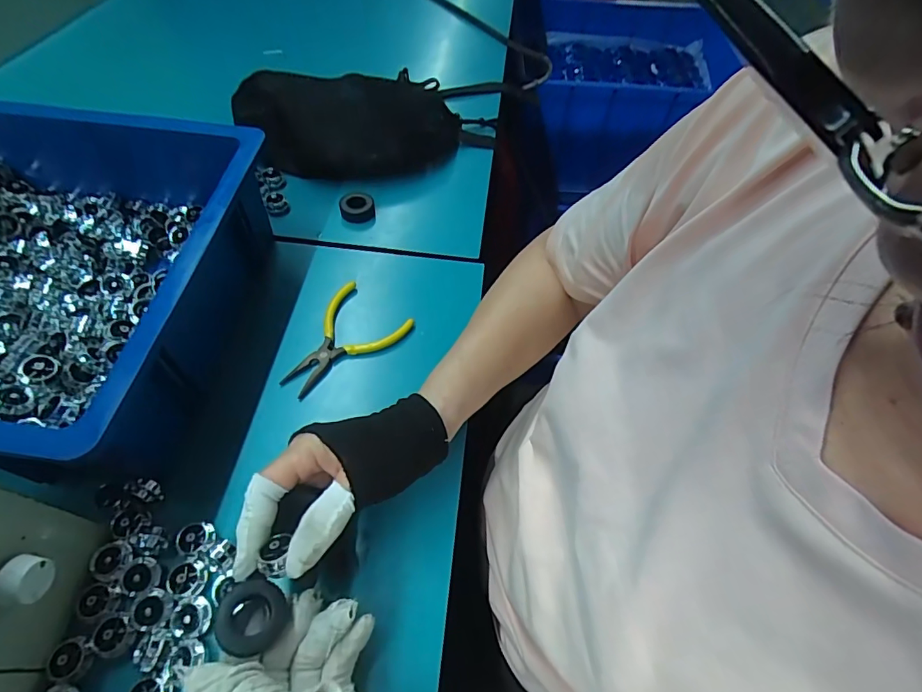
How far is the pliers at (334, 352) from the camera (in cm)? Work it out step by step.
Edges: (351, 280), (286, 383)
True span parallel to the image plane: about 11.1 cm
Span in the image = sqrt((351 - 286)^2 + (383 - 280)^2) = 122 px
Focal length: about 470 px
Distance = focal length * true span / span in the image = 470 * 11.1 / 122 = 42.8 cm
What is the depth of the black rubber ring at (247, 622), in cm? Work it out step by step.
Edges: (273, 583), (228, 654)
True span parallel to the image plane: about 4.9 cm
Span in the image = sqrt((273 - 228)^2 + (654 - 583)^2) = 84 px
Distance = focal length * true span / span in the image = 470 * 4.9 / 84 = 27.4 cm
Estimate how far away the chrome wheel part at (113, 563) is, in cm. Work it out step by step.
Edges: (125, 541), (94, 578)
True span parallel to the image plane: about 3.3 cm
Span in the image = sqrt((125 - 94)^2 + (578 - 541)^2) = 48 px
Distance = focal length * true span / span in the image = 470 * 3.3 / 48 = 32.3 cm
